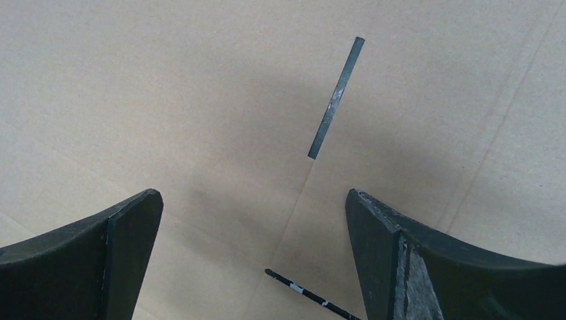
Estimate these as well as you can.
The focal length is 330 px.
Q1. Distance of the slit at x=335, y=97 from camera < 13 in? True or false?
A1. True

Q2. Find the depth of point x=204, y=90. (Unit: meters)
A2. The depth is 0.174 m.

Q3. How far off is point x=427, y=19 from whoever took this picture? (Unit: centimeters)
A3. Depth: 14.5 cm.

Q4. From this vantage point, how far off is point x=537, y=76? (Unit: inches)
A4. The camera is 5.3 in from point x=537, y=76.

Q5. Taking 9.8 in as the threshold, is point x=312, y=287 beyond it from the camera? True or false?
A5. False

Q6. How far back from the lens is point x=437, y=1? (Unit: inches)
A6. Maybe 5.7 in.

